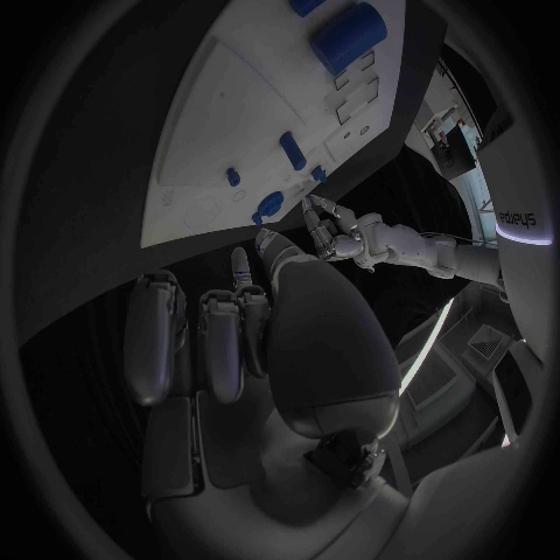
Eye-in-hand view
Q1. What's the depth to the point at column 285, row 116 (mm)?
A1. ~126 millimeters

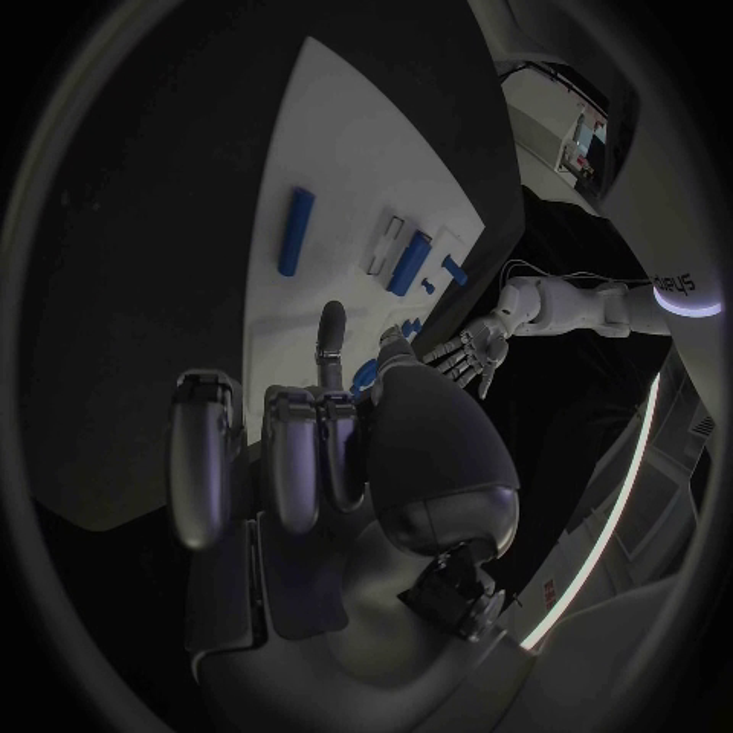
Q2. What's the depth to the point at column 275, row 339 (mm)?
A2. ~179 millimeters

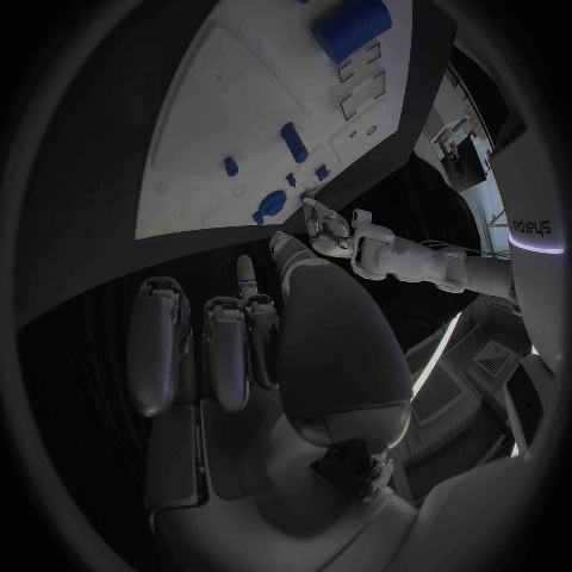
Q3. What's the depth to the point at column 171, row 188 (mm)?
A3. ~141 millimeters

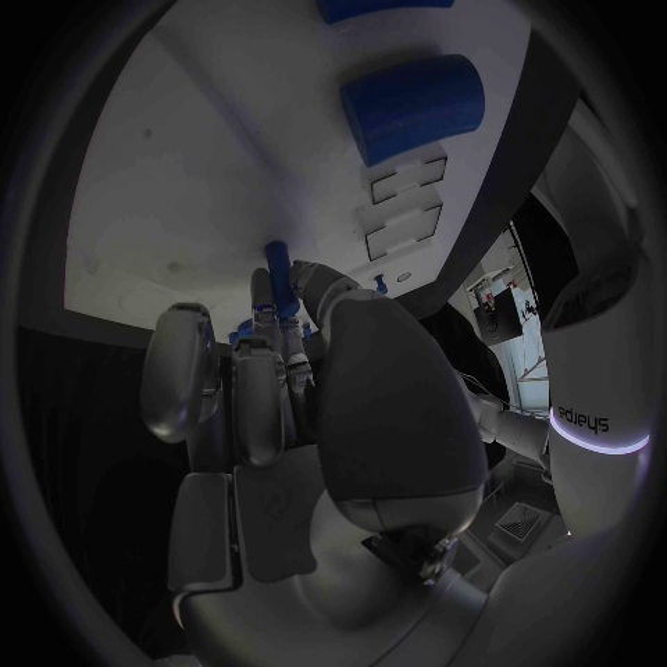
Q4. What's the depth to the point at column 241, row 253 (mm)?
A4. ~118 millimeters

